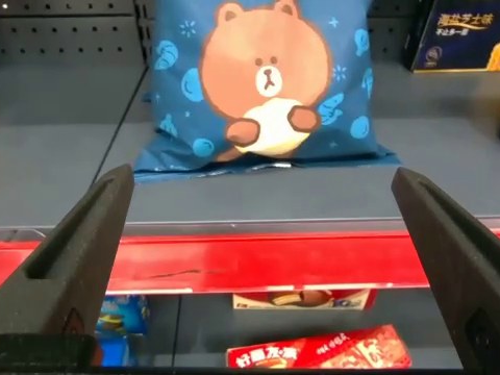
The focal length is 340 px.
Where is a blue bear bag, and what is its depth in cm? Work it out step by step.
Position in the image: (258, 84)
Edges: (152, 90), (372, 73)
Size in pixels = sqrt((372 - 152)^2 + (90 - 73)^2) = 221 px
True size ≈ 16.8 cm
Distance = focal length * true size / size in pixels = 340 * 16.8 / 221 = 25.8 cm
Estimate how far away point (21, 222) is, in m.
0.235
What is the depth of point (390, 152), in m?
0.297
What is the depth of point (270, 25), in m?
0.229
